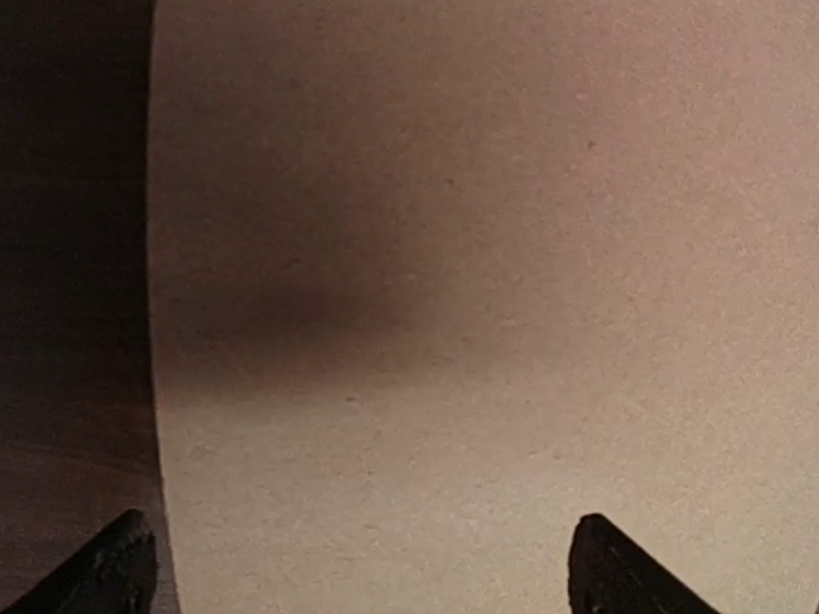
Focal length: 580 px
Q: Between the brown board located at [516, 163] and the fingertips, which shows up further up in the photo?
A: the brown board located at [516, 163]
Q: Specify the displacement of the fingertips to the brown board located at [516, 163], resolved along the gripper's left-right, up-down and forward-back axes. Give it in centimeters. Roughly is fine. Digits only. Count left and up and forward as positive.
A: (-4, 5, 8)
